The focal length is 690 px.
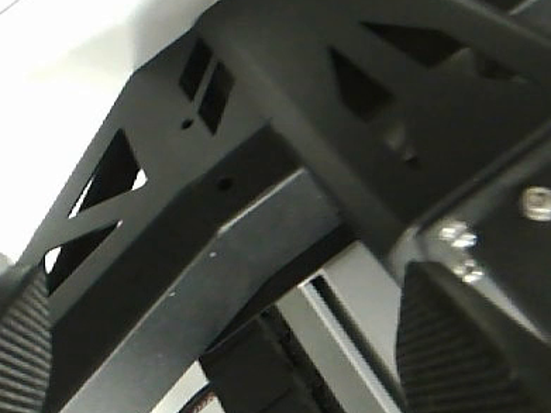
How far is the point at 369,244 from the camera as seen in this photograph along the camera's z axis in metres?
0.225

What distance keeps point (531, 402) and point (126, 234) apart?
23.9cm

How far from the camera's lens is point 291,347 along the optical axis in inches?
14.42

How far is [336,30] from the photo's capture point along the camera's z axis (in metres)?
0.287

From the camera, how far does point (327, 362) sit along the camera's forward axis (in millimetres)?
356

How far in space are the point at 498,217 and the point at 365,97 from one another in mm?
70

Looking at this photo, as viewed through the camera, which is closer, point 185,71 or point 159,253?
point 159,253

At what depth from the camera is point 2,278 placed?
10.9cm

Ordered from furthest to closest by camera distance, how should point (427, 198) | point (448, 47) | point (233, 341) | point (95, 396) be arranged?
point (233, 341), point (95, 396), point (448, 47), point (427, 198)

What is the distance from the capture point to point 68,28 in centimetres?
35.0

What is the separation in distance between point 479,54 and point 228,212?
0.368ft

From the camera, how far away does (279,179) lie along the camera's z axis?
27.8 centimetres

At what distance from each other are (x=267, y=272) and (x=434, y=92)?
0.127 m

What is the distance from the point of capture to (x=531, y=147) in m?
0.204

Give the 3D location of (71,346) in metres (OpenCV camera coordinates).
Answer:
(-0.084, 0.057, 0.289)

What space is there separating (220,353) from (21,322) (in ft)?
0.860

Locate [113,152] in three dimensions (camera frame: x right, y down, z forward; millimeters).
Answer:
(-87, -28, 366)

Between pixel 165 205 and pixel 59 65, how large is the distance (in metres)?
0.125

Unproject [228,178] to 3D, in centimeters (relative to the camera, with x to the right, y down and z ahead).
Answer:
(-1.9, -1.2, 28.9)

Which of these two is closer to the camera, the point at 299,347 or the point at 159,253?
the point at 159,253

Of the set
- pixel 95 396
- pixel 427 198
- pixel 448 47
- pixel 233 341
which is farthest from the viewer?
pixel 233 341

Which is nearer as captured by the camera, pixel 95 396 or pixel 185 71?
pixel 95 396

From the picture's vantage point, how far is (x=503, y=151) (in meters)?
0.206
